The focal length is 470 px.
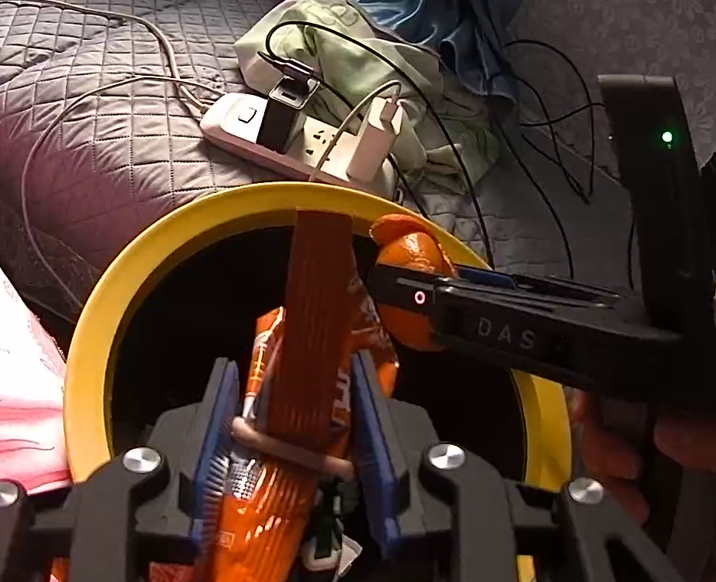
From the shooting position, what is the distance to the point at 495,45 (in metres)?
0.578

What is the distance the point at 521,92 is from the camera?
59.4 cm

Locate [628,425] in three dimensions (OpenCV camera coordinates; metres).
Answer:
(0.106, 0.053, 0.156)

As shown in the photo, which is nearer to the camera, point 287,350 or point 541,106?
point 287,350

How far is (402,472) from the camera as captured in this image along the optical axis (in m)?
0.078

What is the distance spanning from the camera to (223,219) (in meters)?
0.252

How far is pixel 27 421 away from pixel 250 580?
14.3cm

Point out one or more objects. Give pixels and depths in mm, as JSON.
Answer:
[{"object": "yellow-rimmed black bin", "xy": [93, 347], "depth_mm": 181}, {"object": "peel", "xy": [407, 263], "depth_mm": 224}, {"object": "orange snack wrapper", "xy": [284, 469], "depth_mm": 103}]

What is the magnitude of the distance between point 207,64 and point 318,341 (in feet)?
1.687

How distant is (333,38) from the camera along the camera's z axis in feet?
1.532

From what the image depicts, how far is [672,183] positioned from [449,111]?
0.488 metres

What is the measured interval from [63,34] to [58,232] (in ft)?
0.963

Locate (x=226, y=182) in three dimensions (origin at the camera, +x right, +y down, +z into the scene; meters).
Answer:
(-0.116, -0.096, 0.399)

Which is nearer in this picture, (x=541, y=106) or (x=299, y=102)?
(x=299, y=102)

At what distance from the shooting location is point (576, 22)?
25.47 inches

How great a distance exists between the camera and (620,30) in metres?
0.633

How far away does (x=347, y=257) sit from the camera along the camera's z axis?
10.5 centimetres

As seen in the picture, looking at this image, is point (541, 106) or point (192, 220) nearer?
point (192, 220)
